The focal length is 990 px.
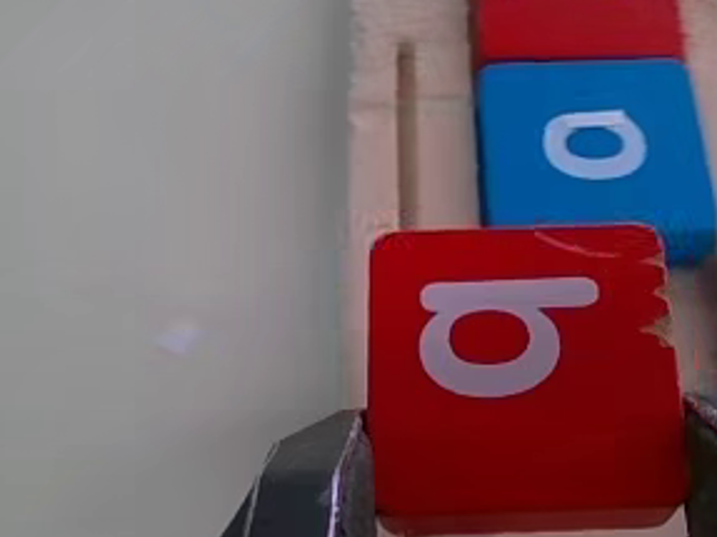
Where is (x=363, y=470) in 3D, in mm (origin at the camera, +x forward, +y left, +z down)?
(90, -1, 19)

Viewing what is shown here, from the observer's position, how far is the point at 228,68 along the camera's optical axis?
0.17m

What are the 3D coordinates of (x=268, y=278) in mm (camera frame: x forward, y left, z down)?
(147, 13, 2)

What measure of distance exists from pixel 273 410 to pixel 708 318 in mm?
61

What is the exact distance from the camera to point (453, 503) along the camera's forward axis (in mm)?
92

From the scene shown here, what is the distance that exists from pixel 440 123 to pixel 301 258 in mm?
30

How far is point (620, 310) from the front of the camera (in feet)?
0.32

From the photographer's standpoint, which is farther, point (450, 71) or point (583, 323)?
point (450, 71)

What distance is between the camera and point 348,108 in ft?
0.53

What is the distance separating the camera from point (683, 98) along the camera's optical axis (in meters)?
0.15

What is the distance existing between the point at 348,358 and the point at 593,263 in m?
0.04

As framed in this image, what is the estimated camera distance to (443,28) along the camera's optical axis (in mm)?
164

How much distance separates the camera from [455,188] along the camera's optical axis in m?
0.15

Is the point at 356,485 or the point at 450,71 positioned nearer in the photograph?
the point at 356,485

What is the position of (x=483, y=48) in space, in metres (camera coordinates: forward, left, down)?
(0.155, -0.020, -0.034)

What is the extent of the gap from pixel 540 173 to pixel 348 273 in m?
0.03

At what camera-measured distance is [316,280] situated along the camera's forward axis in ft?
0.48

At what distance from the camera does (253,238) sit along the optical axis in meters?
0.15

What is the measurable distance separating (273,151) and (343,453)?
8.1cm
